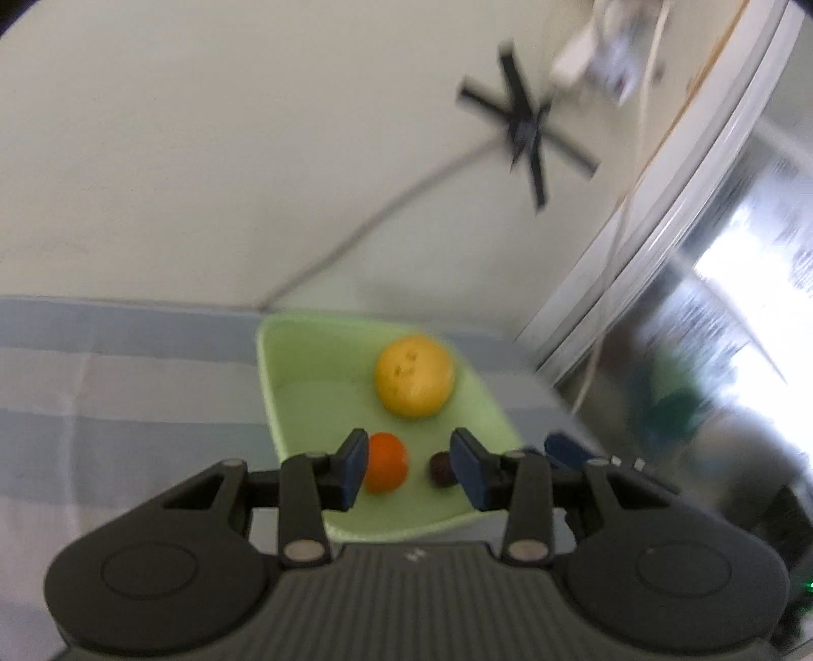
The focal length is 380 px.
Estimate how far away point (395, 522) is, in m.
0.23
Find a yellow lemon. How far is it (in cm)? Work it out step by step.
Location: (413, 370)
Opposite edges: (414, 335), (414, 417)
Span in the image = 417 - 335 = 82 px
True span: about 6.2 cm
Depth = focal length * true span / span in the image = 380 * 6.2 / 82 = 28.7 cm
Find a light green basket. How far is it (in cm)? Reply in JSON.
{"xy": [317, 363], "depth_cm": 28.4}
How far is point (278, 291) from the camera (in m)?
0.33
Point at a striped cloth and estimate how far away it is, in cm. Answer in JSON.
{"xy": [120, 402], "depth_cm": 18.7}
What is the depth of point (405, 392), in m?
0.28
